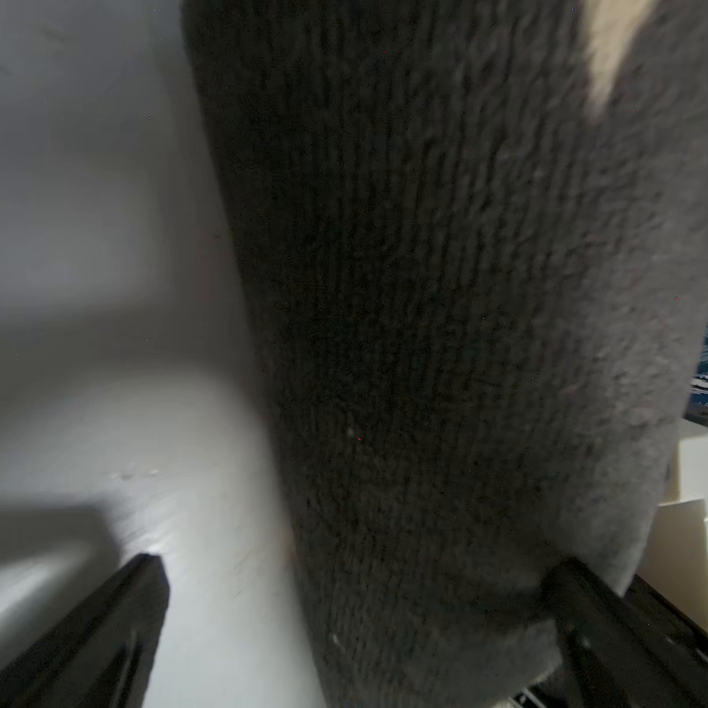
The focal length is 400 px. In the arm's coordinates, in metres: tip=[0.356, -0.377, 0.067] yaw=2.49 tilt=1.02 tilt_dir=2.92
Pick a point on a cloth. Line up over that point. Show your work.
Cloth: at (478, 212)
Going straight down, the gripper lands at: (361, 572)
Error right in the image ≈ -0.014 m, ignoring height (the point only appears right of the landing spot because of the viewpoint)
Error up in the image ≈ 0.072 m
Image right, in the arm's axes = (cos(yaw), sin(yaw)) = (cos(2.49), sin(2.49)) = (-0.795, 0.606)
Image up, in the arm's axes = (-sin(yaw), cos(yaw)) = (-0.606, -0.795)
Move = error right · image right + error up · image up = -0.014 · (-0.795, 0.606) + 0.072 · (-0.606, -0.795) = (-0.033, -0.066) m
Target = tip + move = (0.356, -0.377) + (-0.033, -0.066) = (0.323, -0.443) m
Distance to move = √((-0.033)² + (-0.066)²) = 0.074 m
Lined up to begin with (within 0.02 m)? 0.074 ≥ 0.02, so no
